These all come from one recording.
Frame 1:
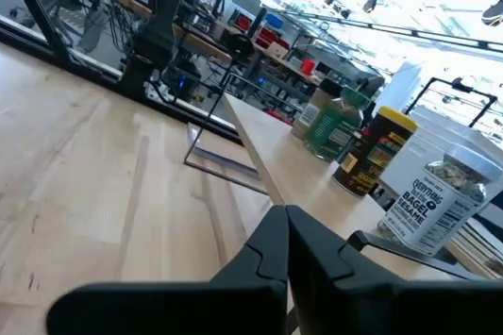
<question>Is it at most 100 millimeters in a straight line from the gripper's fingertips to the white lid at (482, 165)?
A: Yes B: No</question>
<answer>B</answer>
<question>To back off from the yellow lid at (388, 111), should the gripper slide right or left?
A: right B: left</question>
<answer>B</answer>
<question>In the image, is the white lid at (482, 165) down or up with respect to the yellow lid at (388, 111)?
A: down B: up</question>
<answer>A</answer>
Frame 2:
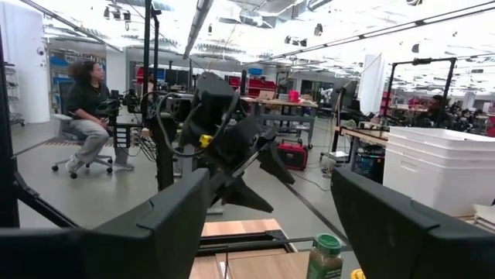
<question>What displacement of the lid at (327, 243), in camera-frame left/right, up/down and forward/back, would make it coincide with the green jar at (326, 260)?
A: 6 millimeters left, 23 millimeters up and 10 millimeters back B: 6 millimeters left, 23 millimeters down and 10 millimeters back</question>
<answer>B</answer>
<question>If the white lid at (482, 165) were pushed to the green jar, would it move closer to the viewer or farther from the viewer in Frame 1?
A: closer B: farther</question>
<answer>B</answer>
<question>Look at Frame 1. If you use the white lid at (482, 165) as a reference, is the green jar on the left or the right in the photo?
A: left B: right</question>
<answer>A</answer>
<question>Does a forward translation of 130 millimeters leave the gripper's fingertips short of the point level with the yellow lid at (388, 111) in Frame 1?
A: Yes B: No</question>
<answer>A</answer>
